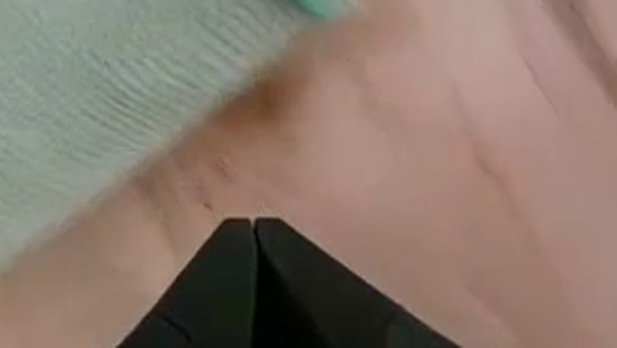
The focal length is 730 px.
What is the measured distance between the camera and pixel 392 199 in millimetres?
133

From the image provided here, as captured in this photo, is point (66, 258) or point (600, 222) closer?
point (600, 222)

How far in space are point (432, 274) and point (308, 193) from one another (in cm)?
2.6

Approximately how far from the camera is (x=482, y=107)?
0.422 feet

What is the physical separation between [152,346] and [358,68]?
8.0 cm

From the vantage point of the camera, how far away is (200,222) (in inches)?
5.68

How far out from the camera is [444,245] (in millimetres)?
131

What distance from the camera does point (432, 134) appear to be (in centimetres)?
13.1

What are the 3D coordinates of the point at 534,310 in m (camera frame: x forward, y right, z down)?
(0.127, 0.035, 0.022)

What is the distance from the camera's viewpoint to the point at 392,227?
0.438 feet

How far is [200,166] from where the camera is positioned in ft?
0.473

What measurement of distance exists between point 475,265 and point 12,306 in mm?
99

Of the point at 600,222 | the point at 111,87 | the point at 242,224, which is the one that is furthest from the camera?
the point at 111,87

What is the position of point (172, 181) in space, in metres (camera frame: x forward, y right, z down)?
(0.146, -0.028, 0.002)

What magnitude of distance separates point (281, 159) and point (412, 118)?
2.5cm

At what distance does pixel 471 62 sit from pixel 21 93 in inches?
3.58

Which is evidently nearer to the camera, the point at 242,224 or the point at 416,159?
the point at 242,224

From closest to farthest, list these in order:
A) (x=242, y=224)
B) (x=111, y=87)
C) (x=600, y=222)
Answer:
(x=242, y=224)
(x=600, y=222)
(x=111, y=87)

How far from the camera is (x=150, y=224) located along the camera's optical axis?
14.8 centimetres

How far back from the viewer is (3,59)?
15.0cm

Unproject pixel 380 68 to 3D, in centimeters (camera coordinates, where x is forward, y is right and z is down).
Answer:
(13.4, 1.2, -1.9)

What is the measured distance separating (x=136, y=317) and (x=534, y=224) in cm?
7.8

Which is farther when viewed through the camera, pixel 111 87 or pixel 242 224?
pixel 111 87
